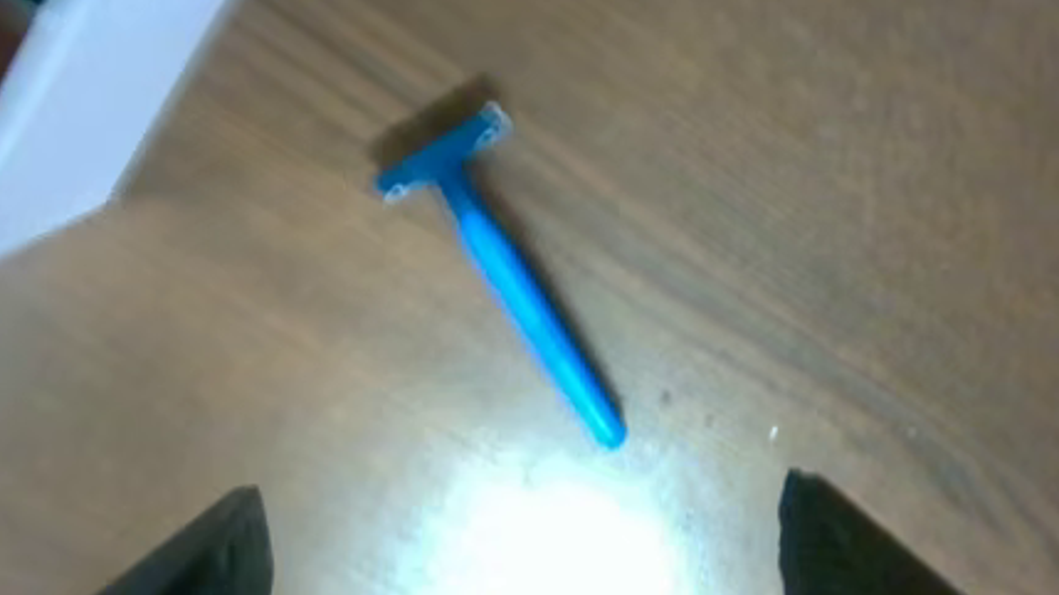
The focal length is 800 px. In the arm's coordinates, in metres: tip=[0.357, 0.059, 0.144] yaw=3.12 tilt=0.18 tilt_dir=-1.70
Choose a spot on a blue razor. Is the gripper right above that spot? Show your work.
Blue razor: at (433, 169)
Where the gripper would land: (486, 230)
Gap right in the picture ~ -0.016 m
Gap up in the picture ~ 0.018 m
Picture right, in the arm's axes = (cos(yaw), sin(yaw)) = (cos(3.12), sin(3.12)) = (-1.000, 0.022)
Picture up, in the arm's axes = (-sin(yaw), cos(yaw)) = (-0.022, -1.000)
Move = gap right * picture right + gap up * picture up = -0.016 * (-1.000, 0.022) + 0.018 * (-0.022, -1.000) = (0.016, -0.018) m
Target = tip + move = (0.357, 0.059) + (0.016, -0.018) = (0.373, 0.041) m
Length of the move = sqrt(0.016**2 + (-0.018)**2) = 0.024 m
Lined up (within 0.02 m)? 0.024 >= 0.02, so no
